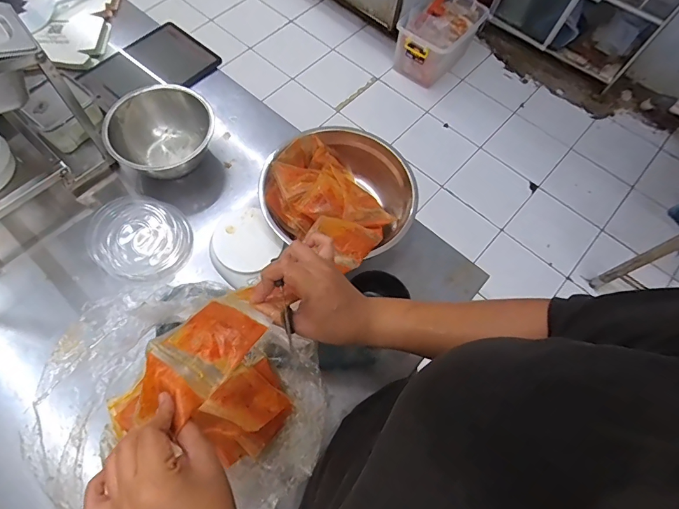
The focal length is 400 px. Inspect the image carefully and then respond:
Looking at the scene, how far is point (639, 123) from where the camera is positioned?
1929 mm

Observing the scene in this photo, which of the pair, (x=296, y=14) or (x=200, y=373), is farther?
(x=296, y=14)

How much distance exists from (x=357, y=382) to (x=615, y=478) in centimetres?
40.6

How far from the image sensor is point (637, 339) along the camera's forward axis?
0.923 feet

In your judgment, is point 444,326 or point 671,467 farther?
point 444,326

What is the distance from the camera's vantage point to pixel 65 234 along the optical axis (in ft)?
1.977

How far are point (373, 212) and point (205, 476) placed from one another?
1.403ft

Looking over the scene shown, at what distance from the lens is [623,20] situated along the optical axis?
1816 millimetres

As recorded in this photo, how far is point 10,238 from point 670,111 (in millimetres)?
2363

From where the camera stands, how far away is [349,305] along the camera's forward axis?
1.251 ft

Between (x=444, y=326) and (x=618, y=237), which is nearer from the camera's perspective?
(x=444, y=326)

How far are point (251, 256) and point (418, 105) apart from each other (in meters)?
1.635

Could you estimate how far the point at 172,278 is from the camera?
0.591 m

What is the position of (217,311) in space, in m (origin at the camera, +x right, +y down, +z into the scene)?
(-0.124, 0.057, 0.390)

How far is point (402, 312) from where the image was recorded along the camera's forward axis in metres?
0.408

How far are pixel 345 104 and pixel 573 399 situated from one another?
1853mm

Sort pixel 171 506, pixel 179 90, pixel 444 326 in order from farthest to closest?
pixel 179 90 > pixel 444 326 > pixel 171 506

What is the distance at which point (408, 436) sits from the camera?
0.864 feet

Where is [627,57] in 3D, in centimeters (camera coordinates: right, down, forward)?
(127.9, -88.3, 189.7)

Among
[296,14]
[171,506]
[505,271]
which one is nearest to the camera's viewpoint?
[171,506]

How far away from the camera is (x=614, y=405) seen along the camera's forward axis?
0.704ft

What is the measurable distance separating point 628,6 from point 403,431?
222.8 centimetres

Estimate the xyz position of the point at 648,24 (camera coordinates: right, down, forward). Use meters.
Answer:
(1.265, -0.951, 1.756)
